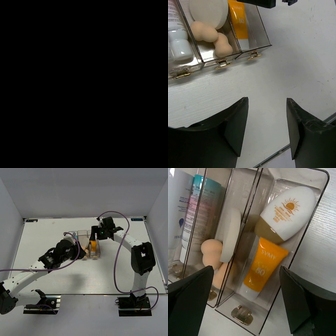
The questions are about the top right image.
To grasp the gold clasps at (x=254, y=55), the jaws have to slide left.
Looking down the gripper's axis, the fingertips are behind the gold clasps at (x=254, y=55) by 7 in.
